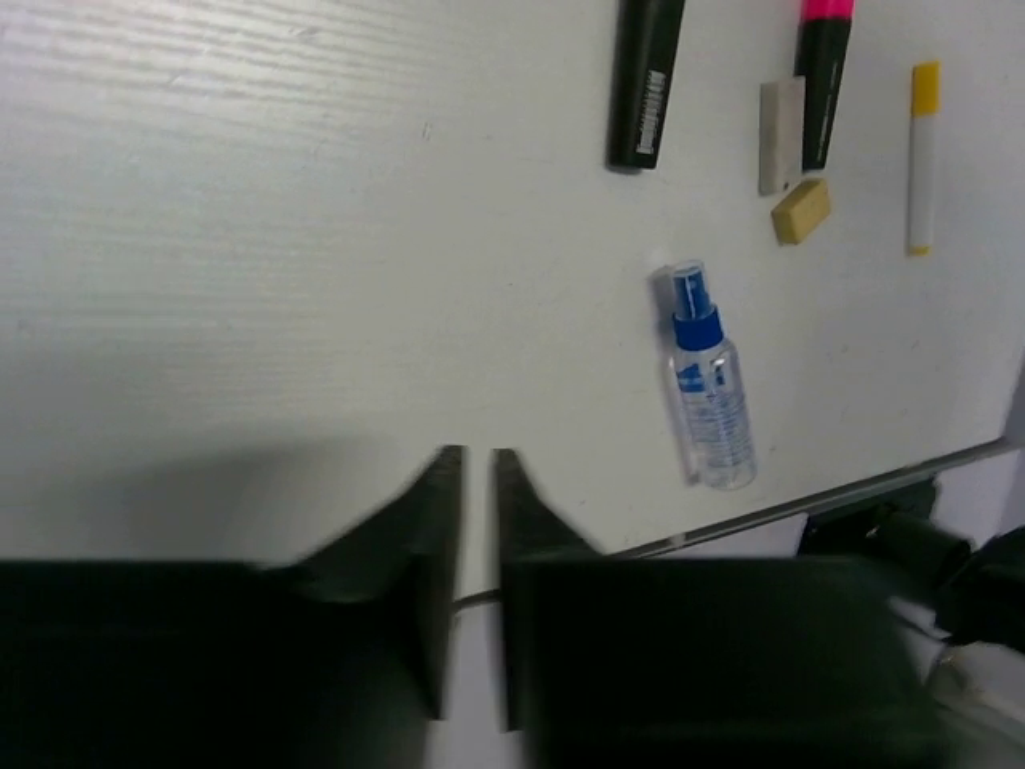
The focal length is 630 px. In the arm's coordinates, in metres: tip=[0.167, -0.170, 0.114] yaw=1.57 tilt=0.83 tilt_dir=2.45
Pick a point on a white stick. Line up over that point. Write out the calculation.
White stick: at (780, 135)
Going straight down, the gripper lands at: (326, 371)
Offset right in the image ≈ 0.235 m
Offset up in the image ≈ 0.094 m
Image right, in the arm's axes = (cos(yaw), sin(yaw)) = (cos(1.57), sin(1.57)) = (0.001, 1.000)
Image up, in the arm's axes = (-sin(yaw), cos(yaw)) = (-1.000, 0.001)
Move = offset right × image right + offset up × image up = 0.235 × (0.001, 1.000) + 0.094 × (-1.000, 0.001) = (-0.094, 0.235) m
Target = tip + move = (0.167, -0.170) + (-0.094, 0.235) = (0.073, 0.065) m
Distance to move = √((-0.094)² + 0.235²) = 0.253 m
Lined up before the move (within 0.02 m)? 0.253 ≥ 0.02, so no
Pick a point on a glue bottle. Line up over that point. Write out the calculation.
Glue bottle: at (708, 377)
Going straight down, the gripper lands at: (326, 371)
Offset right in the image ≈ 0.184 m
Offset up in the image ≈ -0.023 m
Image right, in the arm's axes = (cos(yaw), sin(yaw)) = (cos(1.57), sin(1.57)) = (0.001, 1.000)
Image up, in the arm's axes = (-sin(yaw), cos(yaw)) = (-1.000, 0.001)
Move = offset right × image right + offset up × image up = 0.184 × (0.001, 1.000) + (-0.023) × (-1.000, 0.001) = (0.023, 0.184) m
Target = tip + move = (0.167, -0.170) + (0.023, 0.184) = (0.190, 0.014) m
Distance to move = √(0.023² + 0.184²) = 0.185 m
Lined up before the move (within 0.02 m)? 0.185 ≥ 0.02, so no
